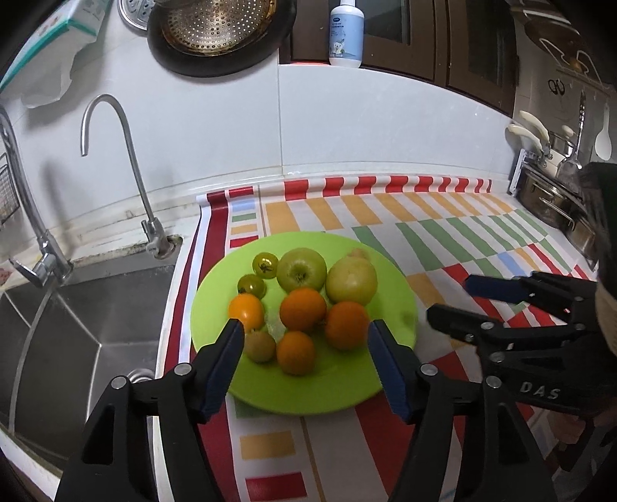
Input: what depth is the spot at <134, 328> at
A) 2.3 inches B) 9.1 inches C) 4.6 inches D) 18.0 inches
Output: B
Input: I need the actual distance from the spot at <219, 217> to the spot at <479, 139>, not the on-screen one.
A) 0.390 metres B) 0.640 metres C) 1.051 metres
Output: B
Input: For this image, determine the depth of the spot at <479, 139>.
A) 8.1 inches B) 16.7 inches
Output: B
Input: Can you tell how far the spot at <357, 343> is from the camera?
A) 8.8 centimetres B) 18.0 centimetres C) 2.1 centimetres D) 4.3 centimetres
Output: B
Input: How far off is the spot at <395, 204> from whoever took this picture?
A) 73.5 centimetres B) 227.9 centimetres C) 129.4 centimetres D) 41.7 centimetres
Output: D
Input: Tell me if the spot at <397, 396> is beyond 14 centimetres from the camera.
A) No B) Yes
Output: A
